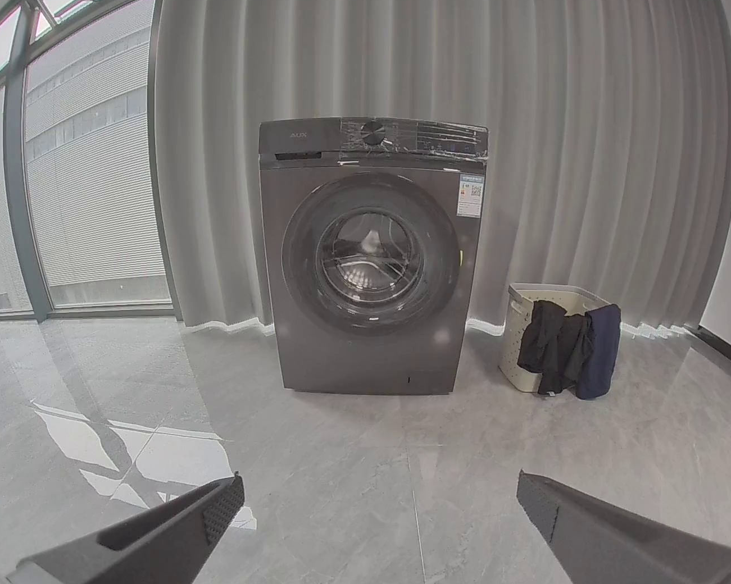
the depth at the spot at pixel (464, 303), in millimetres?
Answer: 839 millimetres
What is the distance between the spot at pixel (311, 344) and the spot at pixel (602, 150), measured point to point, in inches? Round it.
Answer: 63 inches
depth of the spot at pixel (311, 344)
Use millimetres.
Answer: 900 millimetres
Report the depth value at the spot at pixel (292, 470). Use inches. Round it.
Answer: 26 inches
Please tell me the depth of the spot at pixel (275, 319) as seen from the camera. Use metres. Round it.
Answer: 0.88 metres
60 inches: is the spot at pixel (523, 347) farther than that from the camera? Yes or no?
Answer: no
